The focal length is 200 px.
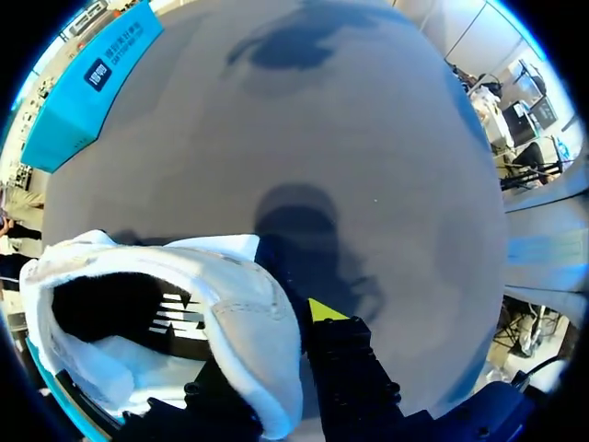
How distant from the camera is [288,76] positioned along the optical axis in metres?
0.173

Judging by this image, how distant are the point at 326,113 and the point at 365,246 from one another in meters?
0.132

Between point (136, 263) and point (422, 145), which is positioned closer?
point (136, 263)

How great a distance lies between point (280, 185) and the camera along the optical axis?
0.161 m

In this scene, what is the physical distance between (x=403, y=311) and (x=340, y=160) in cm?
15.3

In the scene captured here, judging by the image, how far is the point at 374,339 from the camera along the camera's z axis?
5.80 inches

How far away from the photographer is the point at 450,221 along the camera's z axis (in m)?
0.158

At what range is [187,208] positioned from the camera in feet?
0.521

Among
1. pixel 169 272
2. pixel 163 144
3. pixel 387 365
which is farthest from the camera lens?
pixel 163 144

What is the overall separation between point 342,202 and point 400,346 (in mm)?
157

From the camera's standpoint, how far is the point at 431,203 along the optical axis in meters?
0.160

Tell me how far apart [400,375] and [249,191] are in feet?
0.816

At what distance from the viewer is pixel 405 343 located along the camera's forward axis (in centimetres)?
14.6

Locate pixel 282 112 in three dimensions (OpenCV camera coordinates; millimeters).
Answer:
(-11, -111, 168)

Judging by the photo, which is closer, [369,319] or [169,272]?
[169,272]

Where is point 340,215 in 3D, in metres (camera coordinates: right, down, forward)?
(0.040, -0.008, 0.158)

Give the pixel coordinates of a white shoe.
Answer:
(231, 305)

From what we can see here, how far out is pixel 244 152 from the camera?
0.537 feet
